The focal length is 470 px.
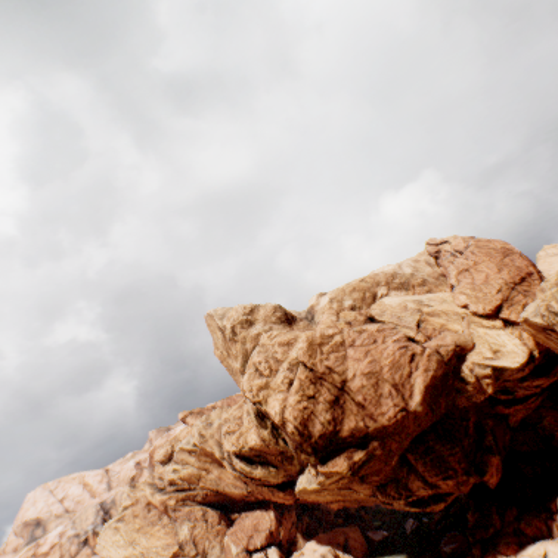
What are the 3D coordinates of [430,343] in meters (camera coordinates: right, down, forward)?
(17.20, 7.16, 55.38)

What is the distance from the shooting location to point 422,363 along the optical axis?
52582mm

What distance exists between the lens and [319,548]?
7851 cm

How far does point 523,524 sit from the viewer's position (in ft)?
199

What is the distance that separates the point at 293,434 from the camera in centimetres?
5228

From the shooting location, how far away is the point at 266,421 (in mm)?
57606

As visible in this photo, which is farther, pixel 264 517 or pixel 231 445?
pixel 264 517

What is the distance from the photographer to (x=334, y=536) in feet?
270

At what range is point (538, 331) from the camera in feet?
174

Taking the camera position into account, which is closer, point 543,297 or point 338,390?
point 543,297

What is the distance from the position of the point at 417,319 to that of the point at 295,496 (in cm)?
4106

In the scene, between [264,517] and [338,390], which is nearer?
[338,390]

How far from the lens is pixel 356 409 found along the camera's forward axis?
52144 mm

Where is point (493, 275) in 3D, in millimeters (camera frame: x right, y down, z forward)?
(27465, -624, 61657)

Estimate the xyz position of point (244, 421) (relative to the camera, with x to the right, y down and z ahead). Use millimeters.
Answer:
(-5501, 22011, 76052)

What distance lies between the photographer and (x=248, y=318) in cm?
6551

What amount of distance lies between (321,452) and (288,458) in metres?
20.5

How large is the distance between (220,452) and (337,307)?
32786 mm

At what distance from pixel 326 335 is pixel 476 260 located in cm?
2446

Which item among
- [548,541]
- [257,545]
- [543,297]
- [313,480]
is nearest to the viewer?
[543,297]

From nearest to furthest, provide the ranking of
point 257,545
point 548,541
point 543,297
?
point 543,297 → point 548,541 → point 257,545

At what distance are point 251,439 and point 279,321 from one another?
1992 cm

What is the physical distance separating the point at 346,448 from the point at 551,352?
2772 cm
